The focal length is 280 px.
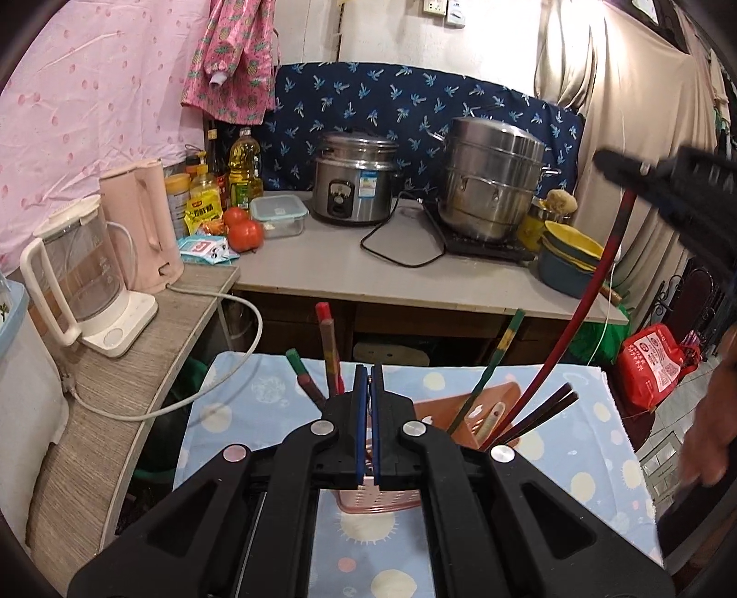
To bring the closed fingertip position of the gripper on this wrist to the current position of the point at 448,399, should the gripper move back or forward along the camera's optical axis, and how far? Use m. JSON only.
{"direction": "forward", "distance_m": 0.109}

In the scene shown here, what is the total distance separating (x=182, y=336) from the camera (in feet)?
1.187

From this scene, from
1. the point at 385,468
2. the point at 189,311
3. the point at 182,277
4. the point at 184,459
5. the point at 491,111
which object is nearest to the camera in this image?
the point at 385,468

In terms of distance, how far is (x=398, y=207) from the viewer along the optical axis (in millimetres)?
1024

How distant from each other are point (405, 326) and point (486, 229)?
1.115 feet

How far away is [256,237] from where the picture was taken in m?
0.623

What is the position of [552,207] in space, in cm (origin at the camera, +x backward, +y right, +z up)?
(-76.8, 60.9, 30.3)

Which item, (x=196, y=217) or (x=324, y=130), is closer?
(x=196, y=217)

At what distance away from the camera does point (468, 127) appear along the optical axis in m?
0.582

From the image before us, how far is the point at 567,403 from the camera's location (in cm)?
15.8

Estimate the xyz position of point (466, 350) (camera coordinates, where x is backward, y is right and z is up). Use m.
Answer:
(-0.960, 0.347, -0.186)

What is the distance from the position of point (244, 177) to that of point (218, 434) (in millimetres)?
718

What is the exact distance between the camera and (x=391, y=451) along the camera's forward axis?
0.071 meters

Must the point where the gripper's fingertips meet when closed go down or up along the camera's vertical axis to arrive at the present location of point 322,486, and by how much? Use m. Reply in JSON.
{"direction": "down", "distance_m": 0.017}

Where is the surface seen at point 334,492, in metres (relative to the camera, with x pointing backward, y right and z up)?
(-0.274, -0.041, -0.228)

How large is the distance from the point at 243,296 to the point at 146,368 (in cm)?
36.9

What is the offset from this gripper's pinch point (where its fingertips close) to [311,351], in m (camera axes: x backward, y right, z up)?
(-0.667, -0.167, -0.119)

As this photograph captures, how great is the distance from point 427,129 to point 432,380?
85.4 centimetres

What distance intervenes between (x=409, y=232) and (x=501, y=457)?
31.95 inches

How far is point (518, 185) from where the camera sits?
24.14 inches

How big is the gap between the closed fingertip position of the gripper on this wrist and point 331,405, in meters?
0.038

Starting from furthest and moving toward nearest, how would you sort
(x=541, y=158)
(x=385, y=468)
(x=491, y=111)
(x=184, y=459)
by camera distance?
(x=491, y=111)
(x=541, y=158)
(x=184, y=459)
(x=385, y=468)

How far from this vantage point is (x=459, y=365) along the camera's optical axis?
100.6cm

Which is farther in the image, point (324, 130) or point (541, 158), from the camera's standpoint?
point (324, 130)

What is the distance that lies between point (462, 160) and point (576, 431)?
64.9 cm

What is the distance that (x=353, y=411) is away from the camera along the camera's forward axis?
3.52 inches
